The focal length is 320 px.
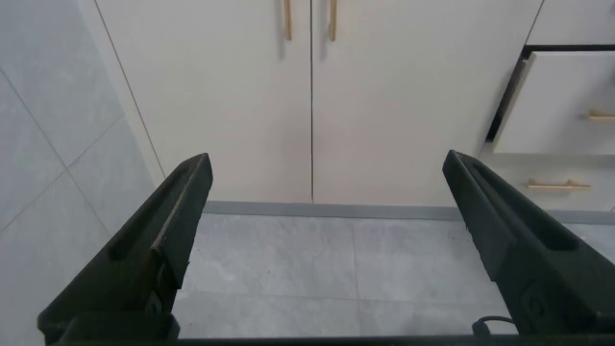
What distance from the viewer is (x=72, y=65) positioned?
54.7 centimetres

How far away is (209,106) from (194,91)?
4.4cm

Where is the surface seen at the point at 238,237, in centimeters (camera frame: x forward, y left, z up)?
(94.7, 20.7, -18.6)

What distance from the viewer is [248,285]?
2.684 ft

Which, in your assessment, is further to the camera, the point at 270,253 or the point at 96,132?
the point at 270,253

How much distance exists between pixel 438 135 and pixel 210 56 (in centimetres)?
53.6

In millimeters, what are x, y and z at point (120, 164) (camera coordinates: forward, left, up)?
(693, 419, 27)

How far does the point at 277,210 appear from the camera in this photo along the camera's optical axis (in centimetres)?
100.5

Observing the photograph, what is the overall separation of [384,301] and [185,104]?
0.67 metres

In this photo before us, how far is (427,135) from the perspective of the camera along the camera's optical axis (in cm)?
73.4

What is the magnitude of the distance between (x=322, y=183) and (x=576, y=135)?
619 mm

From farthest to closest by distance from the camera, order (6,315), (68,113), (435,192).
(435,192) > (68,113) > (6,315)

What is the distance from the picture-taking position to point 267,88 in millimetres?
667

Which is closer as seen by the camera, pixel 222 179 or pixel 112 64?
pixel 112 64

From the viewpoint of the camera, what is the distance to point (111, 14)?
1.879 ft

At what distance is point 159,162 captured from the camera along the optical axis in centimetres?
80.6

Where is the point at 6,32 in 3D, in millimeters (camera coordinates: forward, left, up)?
(428, 419, 201)

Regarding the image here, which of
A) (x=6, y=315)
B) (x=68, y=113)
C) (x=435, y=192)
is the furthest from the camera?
(x=435, y=192)

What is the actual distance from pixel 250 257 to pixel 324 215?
0.27m

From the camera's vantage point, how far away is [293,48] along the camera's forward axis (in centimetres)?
61.0

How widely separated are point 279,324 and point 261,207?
1.216 ft

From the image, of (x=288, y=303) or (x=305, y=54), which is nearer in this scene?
(x=305, y=54)

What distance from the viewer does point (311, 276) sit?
2.763 ft
